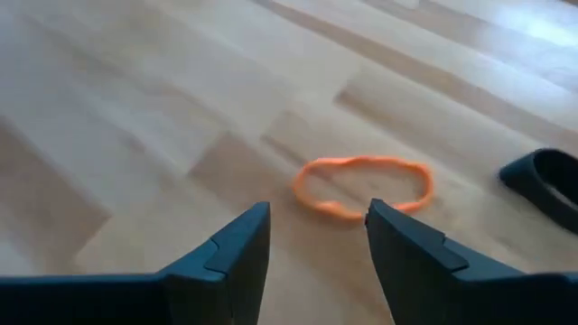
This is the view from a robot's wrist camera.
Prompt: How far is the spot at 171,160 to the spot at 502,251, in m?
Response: 0.191 m

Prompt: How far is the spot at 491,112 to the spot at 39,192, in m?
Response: 0.282 m

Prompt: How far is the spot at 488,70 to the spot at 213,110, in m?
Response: 0.181 m

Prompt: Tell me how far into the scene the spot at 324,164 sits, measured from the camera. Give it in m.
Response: 0.172 m

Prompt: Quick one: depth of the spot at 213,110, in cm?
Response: 19.3 cm

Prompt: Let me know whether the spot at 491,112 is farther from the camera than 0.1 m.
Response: yes

